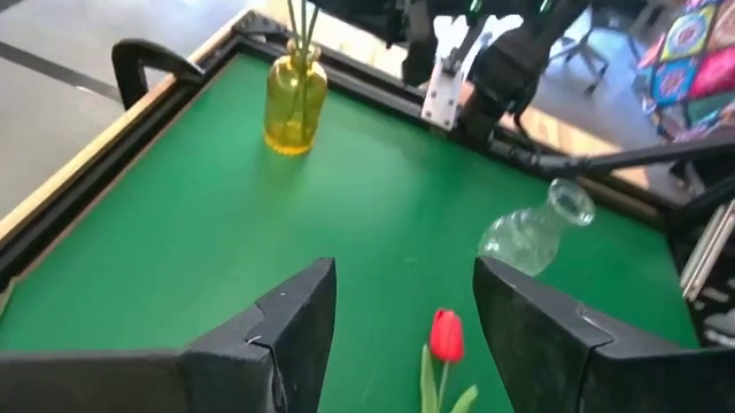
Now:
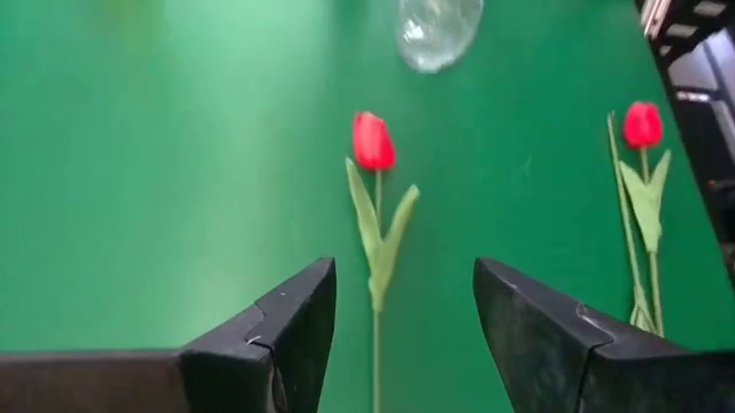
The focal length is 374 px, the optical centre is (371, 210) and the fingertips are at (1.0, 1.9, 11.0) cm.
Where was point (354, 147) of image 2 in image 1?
[431, 339]
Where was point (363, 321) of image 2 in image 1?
out of view
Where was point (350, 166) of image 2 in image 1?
[425, 354]
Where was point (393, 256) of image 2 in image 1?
out of view
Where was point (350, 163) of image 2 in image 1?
[426, 351]
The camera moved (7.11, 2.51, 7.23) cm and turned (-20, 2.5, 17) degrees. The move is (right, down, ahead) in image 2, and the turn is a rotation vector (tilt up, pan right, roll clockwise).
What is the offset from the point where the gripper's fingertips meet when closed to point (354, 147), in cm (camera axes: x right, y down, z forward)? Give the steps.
Match in image 1: (431, 339)
Lens distortion: small
Without the rotation = (431, 339) rotated by (20, -2.5, -17) degrees = (426, 186)
Shift in x = 426 − 354 = 72 px
Pixels from centre = 426 − 371 = 55 px
Depth = (focal length × move right − pixels from centre × move ahead) ÷ shift = (374 × 7.11 − 55 × 7.23) ÷ 72 = (2659.14 − 397.65) ÷ 72 = 2261.49 ÷ 72 = 31.4 cm
Right of the camera = (x − centre x) × depth ÷ focal length = (354 − 371) × 31.4 ÷ 374 = -1.4 cm
Down from the camera = (y − centre y) × depth ÷ focal length = (147 − 210) × 31.4 ÷ 374 = -5.3 cm
Offset = (right, down, depth) − fingertips = (-1.4, -5.3, 31.4) − (1.0, 1.9, 11.0) = (-2.4, -7.2, 20.4) cm
Between the fingers? no
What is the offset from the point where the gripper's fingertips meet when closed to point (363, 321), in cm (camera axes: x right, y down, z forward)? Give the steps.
Match in image 1: out of view, so can't triangulate
Depth ≈ 27.7 cm
Right of the camera = (x − centre x) × depth ÷ focal length = (363 − 371) × 27.7 ÷ 374 = -0.6 cm
Down from the camera = (y − centre y) × depth ÷ focal length = (321 − 210) × 27.7 ÷ 374 = 8.2 cm
Offset = (right, down, depth) − fingertips = (-0.6, 8.2, 27.7) − (1.0, 1.9, 11.0) = (-1.6, 6.3, 16.7) cm
Between the fingers? no
